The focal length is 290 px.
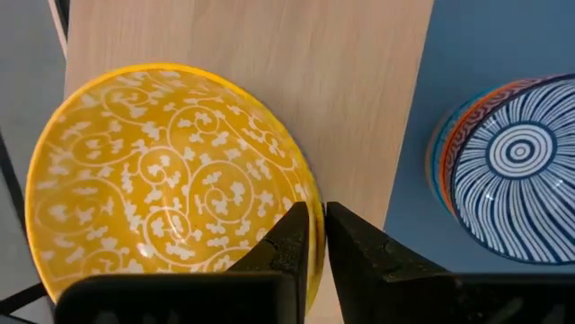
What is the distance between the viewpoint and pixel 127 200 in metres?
0.143

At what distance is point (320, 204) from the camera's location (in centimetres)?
9.7

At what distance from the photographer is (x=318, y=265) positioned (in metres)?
0.095

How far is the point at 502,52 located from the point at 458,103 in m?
0.061

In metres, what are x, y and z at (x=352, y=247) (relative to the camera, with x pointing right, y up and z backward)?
(0.016, -0.021, -0.073)

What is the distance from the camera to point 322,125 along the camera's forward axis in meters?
0.145

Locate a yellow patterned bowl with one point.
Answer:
[162,180]

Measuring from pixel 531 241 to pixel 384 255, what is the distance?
208mm

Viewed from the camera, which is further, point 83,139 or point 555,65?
point 555,65

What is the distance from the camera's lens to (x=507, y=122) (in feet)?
0.661

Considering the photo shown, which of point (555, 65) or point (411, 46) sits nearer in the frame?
point (411, 46)

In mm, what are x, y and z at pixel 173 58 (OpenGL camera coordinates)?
(-62, 56, -155)

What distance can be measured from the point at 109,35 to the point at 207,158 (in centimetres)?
9.2

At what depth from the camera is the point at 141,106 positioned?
0.126 metres

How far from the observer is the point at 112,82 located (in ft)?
0.365

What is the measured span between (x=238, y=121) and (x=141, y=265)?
8.5cm

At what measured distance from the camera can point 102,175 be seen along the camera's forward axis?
0.449 ft
